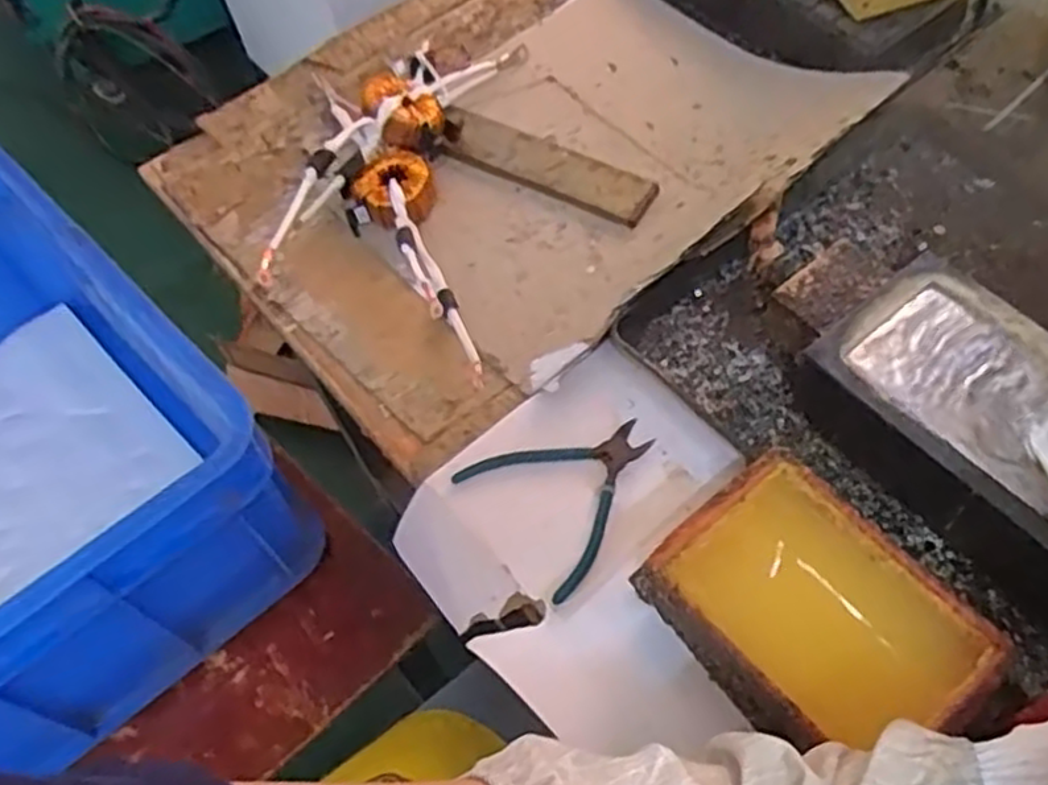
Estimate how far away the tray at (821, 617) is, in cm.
54.7
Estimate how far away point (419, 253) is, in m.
0.704
